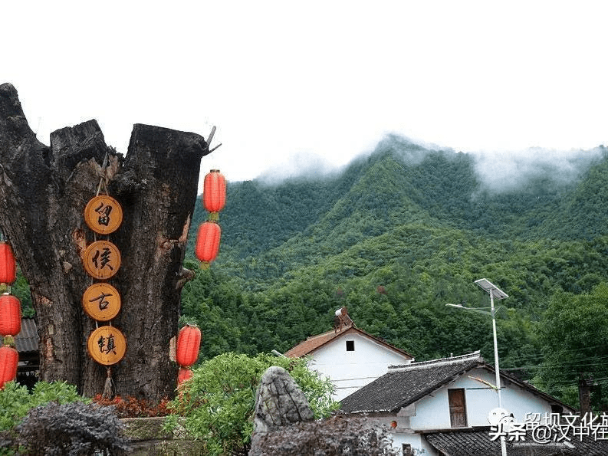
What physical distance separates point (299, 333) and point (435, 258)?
10326mm

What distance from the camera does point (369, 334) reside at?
28155 mm

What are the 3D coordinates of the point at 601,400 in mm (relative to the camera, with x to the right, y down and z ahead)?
(10422, 6049, 24892)

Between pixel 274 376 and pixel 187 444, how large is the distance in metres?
2.12

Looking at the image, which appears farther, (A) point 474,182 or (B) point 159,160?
(A) point 474,182

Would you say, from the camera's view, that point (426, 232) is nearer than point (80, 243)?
No

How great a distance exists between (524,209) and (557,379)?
26819 mm

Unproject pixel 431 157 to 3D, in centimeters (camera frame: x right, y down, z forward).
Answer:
(1138, -631, 6303)

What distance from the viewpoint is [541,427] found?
47.9ft

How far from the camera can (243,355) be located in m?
6.77

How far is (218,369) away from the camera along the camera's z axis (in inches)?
258

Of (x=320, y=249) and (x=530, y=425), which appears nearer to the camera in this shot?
(x=530, y=425)

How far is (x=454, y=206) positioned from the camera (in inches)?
2089

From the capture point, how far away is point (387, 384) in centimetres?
1994

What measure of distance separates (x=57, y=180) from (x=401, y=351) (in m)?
20.2

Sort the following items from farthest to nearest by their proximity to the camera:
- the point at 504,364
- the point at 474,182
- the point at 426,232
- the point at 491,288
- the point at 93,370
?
the point at 474,182 → the point at 426,232 → the point at 504,364 → the point at 491,288 → the point at 93,370

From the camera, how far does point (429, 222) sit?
155 feet

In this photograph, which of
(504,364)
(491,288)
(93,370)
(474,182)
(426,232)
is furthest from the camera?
(474,182)

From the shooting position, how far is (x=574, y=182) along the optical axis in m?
53.3

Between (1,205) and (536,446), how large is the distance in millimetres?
12556

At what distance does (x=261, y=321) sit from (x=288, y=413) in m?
24.5

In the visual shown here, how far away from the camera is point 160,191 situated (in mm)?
9524

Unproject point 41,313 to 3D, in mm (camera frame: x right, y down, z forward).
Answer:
(-3531, 1153, 9274)
